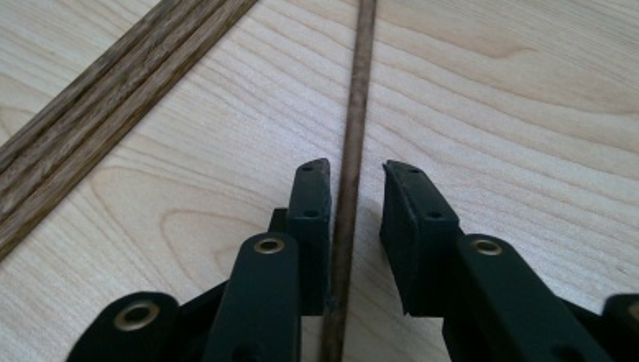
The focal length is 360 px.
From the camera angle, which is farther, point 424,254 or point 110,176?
point 110,176

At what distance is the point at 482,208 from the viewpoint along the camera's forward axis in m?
0.113

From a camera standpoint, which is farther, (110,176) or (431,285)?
(110,176)

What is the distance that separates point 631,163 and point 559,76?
0.133ft

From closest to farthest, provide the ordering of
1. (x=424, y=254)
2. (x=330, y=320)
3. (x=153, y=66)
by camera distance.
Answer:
(x=424, y=254)
(x=330, y=320)
(x=153, y=66)

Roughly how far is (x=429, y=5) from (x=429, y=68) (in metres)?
0.034

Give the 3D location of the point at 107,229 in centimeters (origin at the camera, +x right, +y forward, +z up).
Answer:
(-6.5, 11.0, -1.5)

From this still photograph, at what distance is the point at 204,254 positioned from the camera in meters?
0.107

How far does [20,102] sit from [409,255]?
144 millimetres

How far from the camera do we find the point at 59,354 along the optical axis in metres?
0.097

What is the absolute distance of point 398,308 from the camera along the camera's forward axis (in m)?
0.101

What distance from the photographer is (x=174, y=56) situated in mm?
131

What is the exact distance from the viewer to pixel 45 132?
120 millimetres

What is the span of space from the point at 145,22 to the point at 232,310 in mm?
128

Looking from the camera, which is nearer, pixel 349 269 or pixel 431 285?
pixel 431 285

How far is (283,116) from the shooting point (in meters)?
0.127

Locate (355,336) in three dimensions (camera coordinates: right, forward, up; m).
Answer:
(0.010, 0.098, -0.043)

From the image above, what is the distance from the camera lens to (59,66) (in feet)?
0.444

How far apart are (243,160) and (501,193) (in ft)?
0.281

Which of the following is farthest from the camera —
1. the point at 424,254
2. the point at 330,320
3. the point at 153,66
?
the point at 153,66

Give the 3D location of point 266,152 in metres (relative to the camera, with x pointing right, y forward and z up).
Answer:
(-0.018, 0.121, 0.010)

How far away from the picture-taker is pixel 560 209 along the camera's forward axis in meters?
0.113

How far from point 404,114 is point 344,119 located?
0.022m
